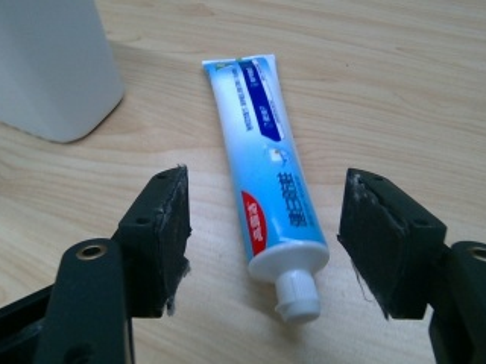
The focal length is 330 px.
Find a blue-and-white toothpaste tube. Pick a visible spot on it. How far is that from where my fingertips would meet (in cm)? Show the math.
Where the fingertips would meet: at (265, 201), depth ~ 11.2 cm
Blue-and-white toothpaste tube: at (287, 254), depth ~ 13.9 cm
Ahead = object depth - fingertip depth = 13.9 - 11.2 = 2.7 cm
Right of the fingertips ~ 1.1 cm
Down from the fingertips ~ 2.4 cm
Distance = sqrt(ahead**2 + right**2 + down**2) = sqrt(2.7**2 + 1.1**2 + 2.4**2) = 3.8 cm
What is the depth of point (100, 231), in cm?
18.6
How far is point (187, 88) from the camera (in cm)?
25.5
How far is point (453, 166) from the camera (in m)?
0.208
